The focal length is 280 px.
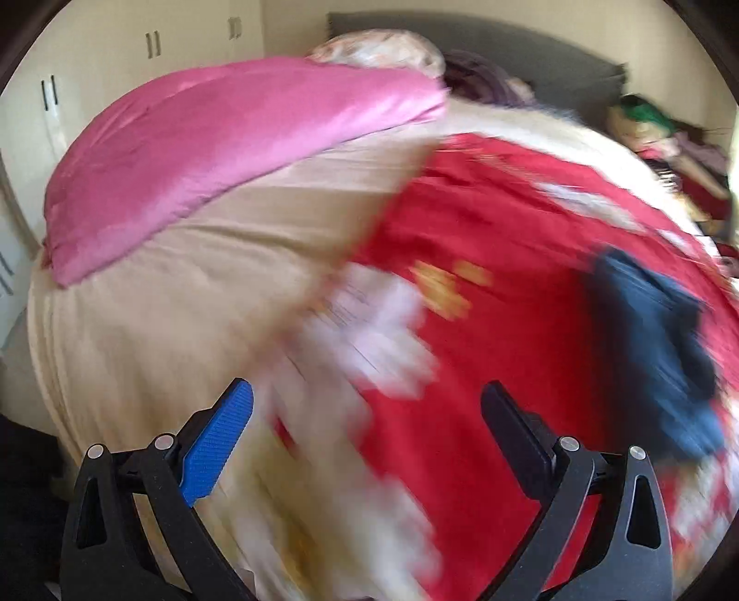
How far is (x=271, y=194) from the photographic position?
13.47 inches

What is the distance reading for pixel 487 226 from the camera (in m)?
0.255

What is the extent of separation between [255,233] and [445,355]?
236mm

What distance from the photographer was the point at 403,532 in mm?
111

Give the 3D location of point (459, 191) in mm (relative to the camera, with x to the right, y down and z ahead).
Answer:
(97, -120, 271)

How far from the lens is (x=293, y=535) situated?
0.114 metres

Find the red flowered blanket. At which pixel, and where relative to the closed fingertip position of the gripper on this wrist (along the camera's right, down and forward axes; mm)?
(508, 259), offset (131, -76, 105)

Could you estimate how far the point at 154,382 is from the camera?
168mm

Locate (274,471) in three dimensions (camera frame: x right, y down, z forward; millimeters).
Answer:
(-54, 97, 139)

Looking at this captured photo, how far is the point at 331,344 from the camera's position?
6.79 inches

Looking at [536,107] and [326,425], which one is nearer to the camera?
[326,425]

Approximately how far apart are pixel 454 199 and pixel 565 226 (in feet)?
0.467

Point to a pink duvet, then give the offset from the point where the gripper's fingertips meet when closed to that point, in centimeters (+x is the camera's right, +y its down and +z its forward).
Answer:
(222, 153), offset (-20.6, -25.2, 19.6)

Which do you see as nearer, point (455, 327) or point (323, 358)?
point (323, 358)

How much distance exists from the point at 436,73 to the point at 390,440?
1.384 m

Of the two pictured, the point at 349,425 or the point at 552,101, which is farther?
the point at 552,101

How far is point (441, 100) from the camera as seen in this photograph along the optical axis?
2.137ft

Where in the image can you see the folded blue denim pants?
(656, 352)

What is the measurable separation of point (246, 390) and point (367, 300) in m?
0.114

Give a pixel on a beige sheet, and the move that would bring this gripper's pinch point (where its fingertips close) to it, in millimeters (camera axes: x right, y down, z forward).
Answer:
[162, 301], offset (-195, -38, 91)

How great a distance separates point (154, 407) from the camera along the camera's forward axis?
15.8cm
